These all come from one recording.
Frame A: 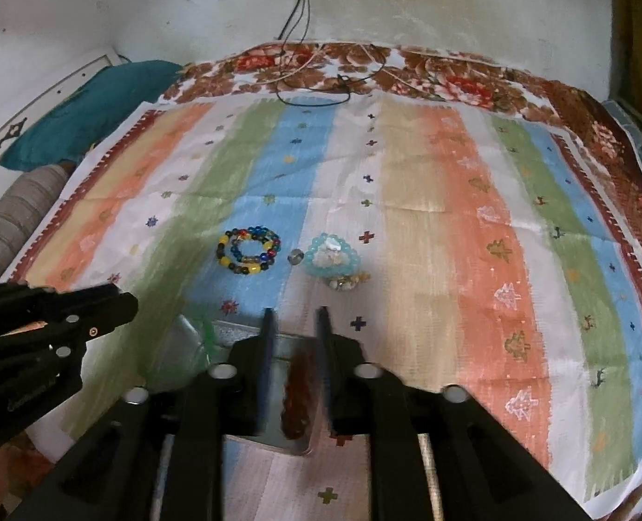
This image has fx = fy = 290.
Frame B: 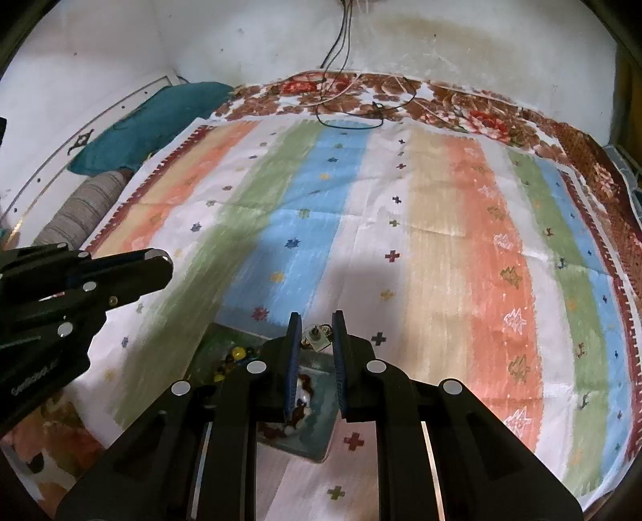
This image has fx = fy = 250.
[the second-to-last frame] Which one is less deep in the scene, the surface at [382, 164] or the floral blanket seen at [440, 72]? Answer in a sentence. The surface at [382, 164] is in front.
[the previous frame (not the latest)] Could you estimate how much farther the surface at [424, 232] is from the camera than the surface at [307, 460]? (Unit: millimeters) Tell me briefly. By about 148 mm.
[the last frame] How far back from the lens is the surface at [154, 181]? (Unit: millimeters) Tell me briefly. 526 mm, roughly.
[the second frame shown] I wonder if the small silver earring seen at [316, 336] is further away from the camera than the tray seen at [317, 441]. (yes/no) no
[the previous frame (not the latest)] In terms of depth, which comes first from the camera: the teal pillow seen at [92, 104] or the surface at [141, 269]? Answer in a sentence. The surface at [141, 269] is closest.
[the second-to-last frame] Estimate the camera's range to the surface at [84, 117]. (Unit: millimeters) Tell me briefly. About 523 mm from the camera.
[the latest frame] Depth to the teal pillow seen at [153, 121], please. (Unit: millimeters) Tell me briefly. Estimated at 588 mm.
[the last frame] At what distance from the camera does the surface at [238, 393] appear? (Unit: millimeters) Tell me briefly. Depth: 63 mm.
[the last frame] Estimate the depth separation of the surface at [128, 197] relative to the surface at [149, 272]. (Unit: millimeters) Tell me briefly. Estimated 403 mm.
